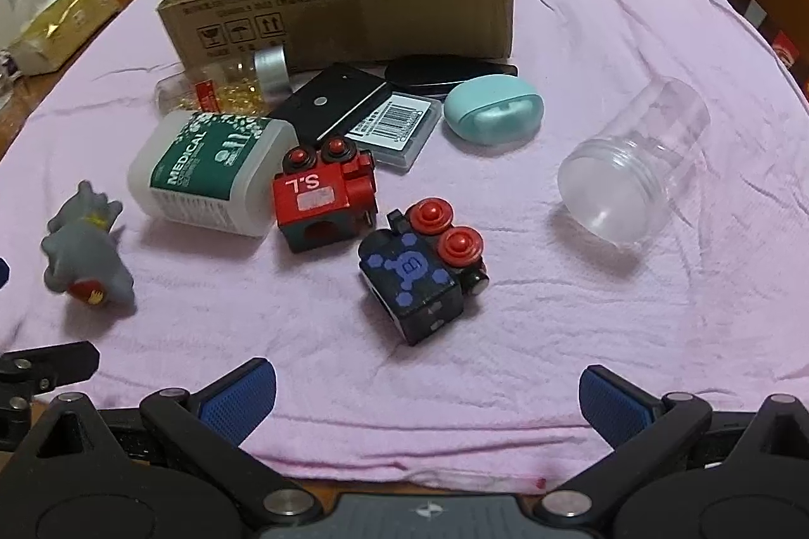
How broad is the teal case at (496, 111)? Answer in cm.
Just about 5.8 cm.

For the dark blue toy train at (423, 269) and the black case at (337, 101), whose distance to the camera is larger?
The black case lies farther out.

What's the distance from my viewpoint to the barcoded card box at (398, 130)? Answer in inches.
The barcoded card box at (398, 130) sits about 10.2 in away.

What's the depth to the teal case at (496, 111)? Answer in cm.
That's 25.2 cm.

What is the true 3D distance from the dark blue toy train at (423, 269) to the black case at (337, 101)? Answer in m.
Somewhere around 0.131 m.

